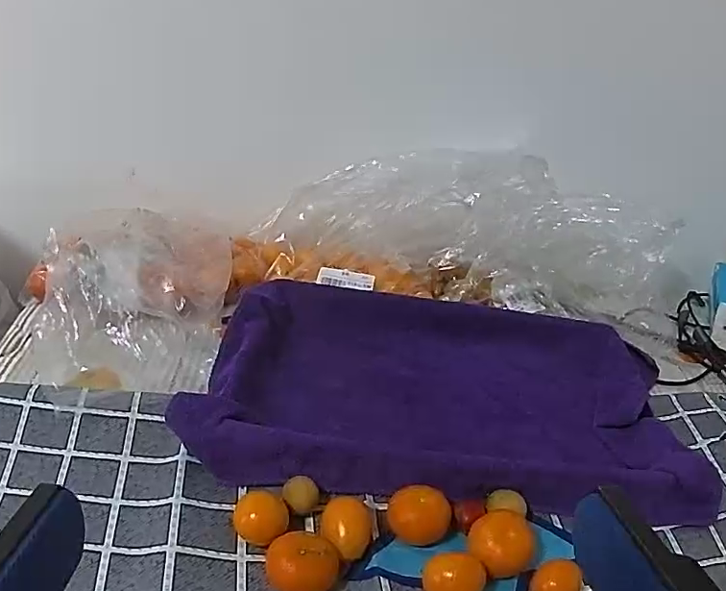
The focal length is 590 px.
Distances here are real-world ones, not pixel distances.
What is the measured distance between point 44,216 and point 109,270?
230mm

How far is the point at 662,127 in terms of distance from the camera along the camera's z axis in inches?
24.55

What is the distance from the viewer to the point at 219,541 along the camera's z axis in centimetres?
33.0

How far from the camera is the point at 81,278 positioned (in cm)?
47.2

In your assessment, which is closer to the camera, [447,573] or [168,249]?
[447,573]

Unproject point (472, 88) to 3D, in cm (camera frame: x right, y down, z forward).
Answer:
(11.9, -22.1, 60.0)

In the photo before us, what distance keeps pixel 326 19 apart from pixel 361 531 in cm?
48.2

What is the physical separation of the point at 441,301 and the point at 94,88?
434 mm

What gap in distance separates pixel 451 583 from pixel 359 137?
0.463m

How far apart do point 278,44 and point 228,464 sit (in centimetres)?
42.2

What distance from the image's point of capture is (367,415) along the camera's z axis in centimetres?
44.3

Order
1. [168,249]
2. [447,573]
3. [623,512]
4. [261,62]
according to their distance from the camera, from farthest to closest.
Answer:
[261,62] → [168,249] → [447,573] → [623,512]

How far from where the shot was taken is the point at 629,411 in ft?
1.448

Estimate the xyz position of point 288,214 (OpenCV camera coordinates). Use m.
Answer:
(-0.074, -0.081, 0.588)

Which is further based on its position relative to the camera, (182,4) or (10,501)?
(182,4)

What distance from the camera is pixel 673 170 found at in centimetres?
64.9

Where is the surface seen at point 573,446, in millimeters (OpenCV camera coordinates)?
(166, 116, 430)

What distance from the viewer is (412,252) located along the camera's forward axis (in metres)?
0.616

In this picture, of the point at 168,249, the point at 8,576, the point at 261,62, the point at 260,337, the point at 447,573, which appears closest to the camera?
the point at 8,576

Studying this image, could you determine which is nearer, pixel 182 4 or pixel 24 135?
pixel 182 4

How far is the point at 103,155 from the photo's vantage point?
61.0 centimetres

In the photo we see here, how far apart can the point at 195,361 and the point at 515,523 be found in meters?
0.293

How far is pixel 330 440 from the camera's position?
1.211 feet
